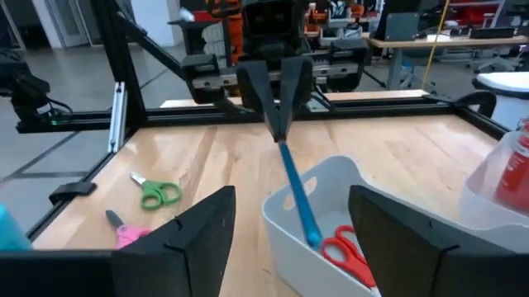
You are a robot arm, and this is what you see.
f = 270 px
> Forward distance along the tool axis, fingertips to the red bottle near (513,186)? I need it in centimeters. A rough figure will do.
I'd say 19cm.
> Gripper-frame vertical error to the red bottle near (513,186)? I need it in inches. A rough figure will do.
Shift 4in down.
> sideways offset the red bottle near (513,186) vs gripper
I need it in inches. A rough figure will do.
Approximately 12in right.
